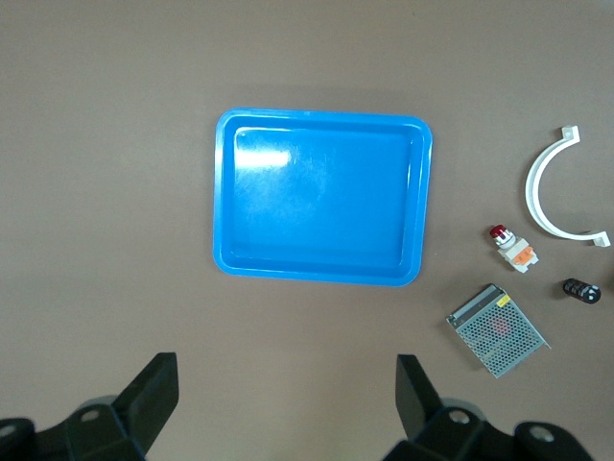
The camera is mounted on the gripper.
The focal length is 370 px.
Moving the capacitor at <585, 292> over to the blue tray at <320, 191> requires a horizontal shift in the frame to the left.
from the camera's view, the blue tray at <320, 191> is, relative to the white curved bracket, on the left.
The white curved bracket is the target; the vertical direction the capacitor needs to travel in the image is up.
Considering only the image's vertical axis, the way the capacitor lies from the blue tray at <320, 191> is down.
